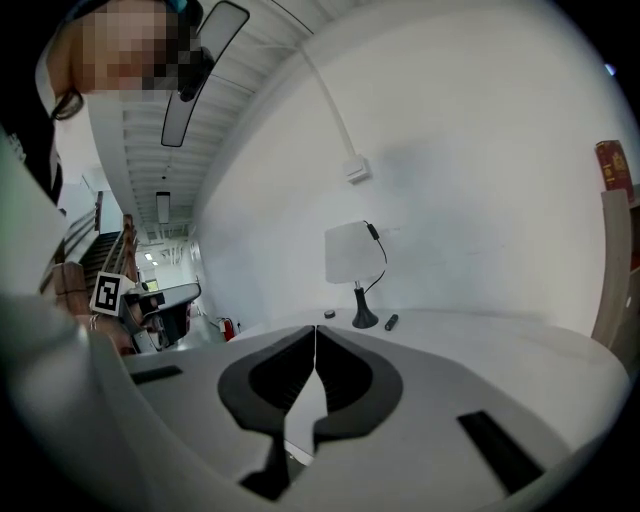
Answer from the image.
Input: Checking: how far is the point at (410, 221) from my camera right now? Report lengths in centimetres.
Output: It's about 48.2cm away.
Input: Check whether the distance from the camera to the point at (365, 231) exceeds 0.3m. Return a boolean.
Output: True
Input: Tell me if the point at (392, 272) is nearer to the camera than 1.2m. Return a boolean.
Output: True
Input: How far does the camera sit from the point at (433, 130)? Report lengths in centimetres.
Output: Around 36.5cm.
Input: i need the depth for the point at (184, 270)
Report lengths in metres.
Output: Depth: 4.270m.
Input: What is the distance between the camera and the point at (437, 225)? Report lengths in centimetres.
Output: Roughly 42.7cm.
